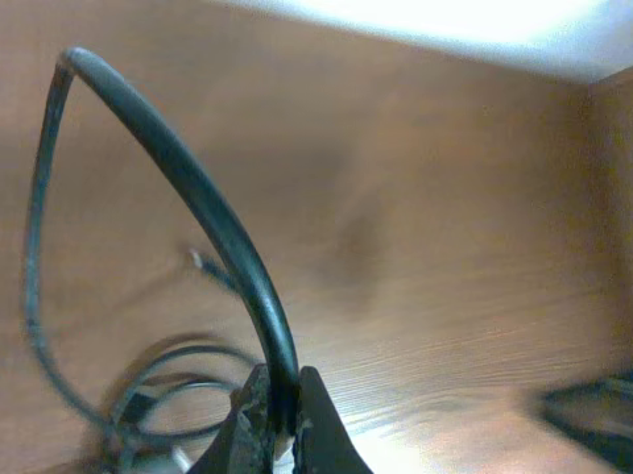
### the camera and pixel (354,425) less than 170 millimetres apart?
no

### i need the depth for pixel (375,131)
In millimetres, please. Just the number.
442

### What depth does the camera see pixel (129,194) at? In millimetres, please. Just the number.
312

